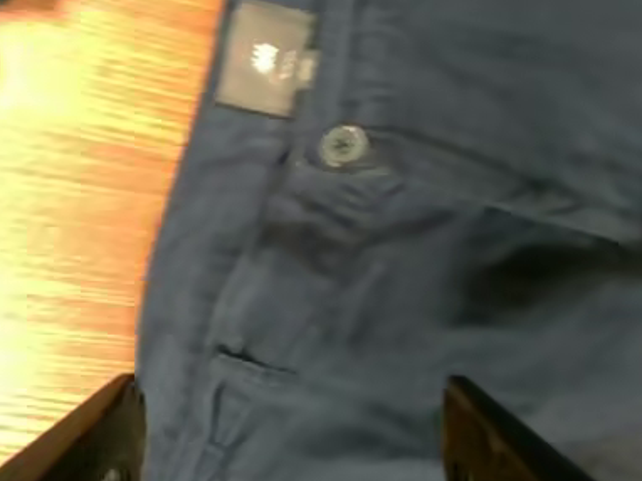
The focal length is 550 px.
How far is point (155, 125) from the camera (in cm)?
22.1
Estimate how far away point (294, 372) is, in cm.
25.9
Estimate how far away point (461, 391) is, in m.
0.086
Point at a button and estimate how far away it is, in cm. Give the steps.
Location: (347, 145)
Edge pixels: (320, 147), (368, 147)
Apparent size = 368 − 320 = 48 px
Actual size ≈ 2.1 cm
Depth = focal length × actual size / apparent size = 550 × 2.1 / 48 = 24.1 cm
